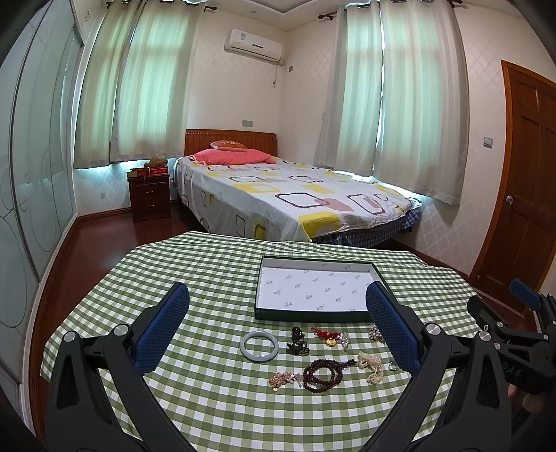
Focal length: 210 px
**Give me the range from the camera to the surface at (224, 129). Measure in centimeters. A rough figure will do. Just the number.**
258

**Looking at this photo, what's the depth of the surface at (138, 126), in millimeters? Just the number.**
1810

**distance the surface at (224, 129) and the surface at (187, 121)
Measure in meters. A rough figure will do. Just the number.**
0.53

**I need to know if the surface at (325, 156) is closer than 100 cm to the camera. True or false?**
false

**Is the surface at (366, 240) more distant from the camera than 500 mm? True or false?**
true

